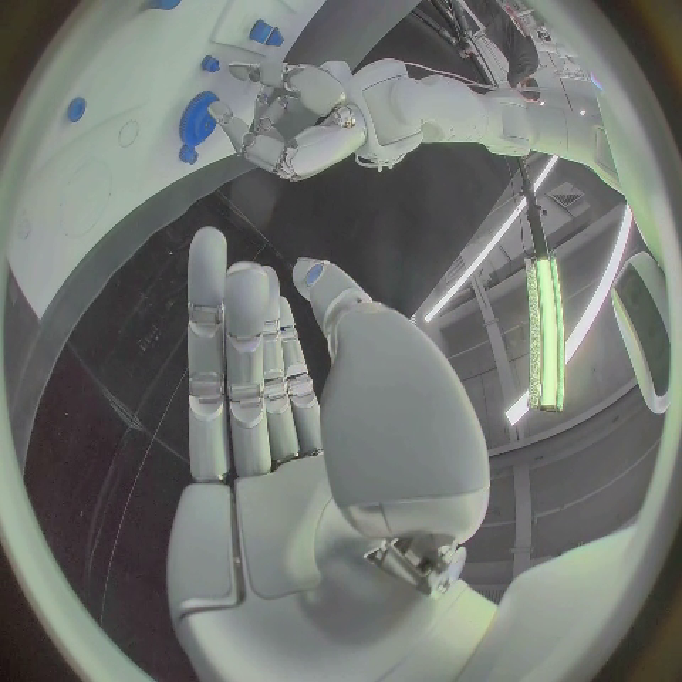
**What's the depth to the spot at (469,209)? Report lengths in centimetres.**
roughly 76.7 centimetres

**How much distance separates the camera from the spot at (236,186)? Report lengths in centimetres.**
roughly 67.9 centimetres

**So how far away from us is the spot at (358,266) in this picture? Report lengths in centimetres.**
roughly 96.4 centimetres

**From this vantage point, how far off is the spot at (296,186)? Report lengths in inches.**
roughly 28.1 inches

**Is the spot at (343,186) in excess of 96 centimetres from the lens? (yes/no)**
no

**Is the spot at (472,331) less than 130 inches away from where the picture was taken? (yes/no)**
yes

